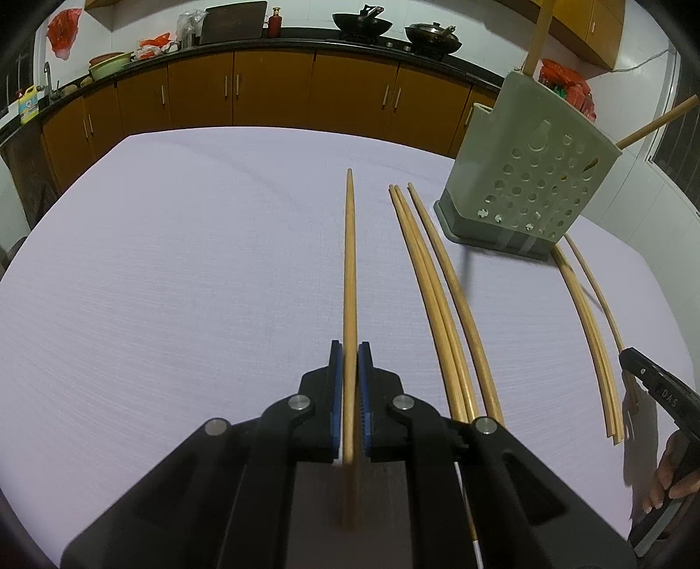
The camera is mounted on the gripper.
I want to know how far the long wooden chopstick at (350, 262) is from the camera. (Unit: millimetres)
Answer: It's roughly 173 mm from the lens.
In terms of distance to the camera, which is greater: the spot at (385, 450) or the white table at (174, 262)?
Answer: The white table at (174, 262) is the more distant one.
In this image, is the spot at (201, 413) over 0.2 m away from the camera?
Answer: nope
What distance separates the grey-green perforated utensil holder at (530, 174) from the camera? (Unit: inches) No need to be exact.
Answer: The grey-green perforated utensil holder at (530, 174) sits about 6 in away.
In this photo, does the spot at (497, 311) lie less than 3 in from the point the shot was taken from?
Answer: nope
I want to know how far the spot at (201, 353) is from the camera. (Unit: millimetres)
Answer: I'd estimate 120 mm.
